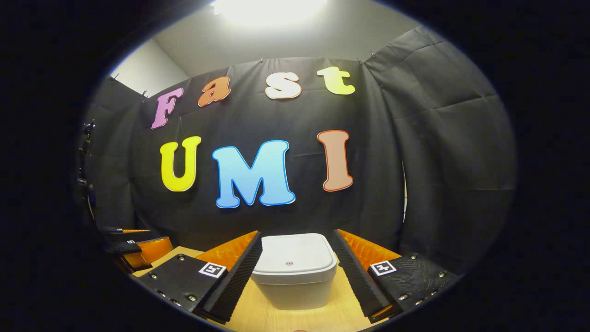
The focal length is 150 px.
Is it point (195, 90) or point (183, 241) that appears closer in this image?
point (183, 241)

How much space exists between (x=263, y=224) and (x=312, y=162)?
0.369 metres

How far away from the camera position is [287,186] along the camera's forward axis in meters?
0.590

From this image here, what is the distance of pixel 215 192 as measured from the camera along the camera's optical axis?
22.86 inches

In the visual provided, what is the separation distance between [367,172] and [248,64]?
3.341ft

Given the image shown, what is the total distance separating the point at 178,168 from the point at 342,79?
1.064 metres

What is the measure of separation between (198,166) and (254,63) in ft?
2.610

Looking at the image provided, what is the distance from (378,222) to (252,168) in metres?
0.661

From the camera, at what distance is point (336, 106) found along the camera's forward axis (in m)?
0.655

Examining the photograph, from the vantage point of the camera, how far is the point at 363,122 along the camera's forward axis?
0.650 m

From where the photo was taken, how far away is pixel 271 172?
23.15 inches

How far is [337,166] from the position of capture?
62.0 cm

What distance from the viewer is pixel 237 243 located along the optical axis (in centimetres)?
11.4

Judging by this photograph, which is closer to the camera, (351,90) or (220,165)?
(220,165)

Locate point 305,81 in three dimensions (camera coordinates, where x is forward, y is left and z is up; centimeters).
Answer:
(67.9, -5.6, 55.9)

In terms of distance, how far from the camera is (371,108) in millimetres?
642

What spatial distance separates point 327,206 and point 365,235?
0.992ft

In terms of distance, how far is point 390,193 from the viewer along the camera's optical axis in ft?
1.927

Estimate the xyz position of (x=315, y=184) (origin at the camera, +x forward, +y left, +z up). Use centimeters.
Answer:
(60.9, -8.3, -6.8)

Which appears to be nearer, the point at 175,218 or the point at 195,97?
the point at 175,218

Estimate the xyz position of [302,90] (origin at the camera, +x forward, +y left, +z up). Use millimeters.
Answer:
(666, -36, 471)
